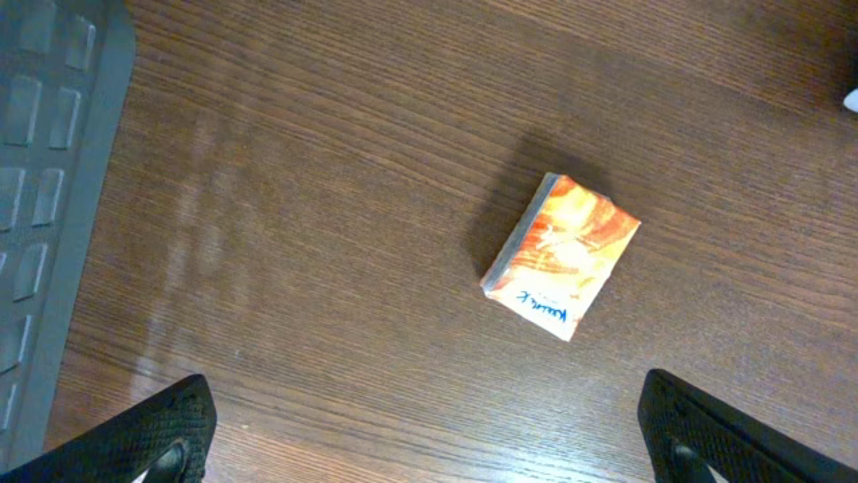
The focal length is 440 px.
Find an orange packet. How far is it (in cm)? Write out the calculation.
Position in the image: (567, 242)
Opposite edges: (522, 316), (596, 194)
Size in the image = √((596 − 522)² + (316 − 194)²) = 143 px
Real size ≈ 7.2 cm
Distance = focal length × real size ÷ size in the image = 440 × 7.2 ÷ 143 = 22.2 cm
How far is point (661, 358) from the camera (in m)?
0.259
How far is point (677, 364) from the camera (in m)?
0.259
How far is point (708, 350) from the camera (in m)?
0.258
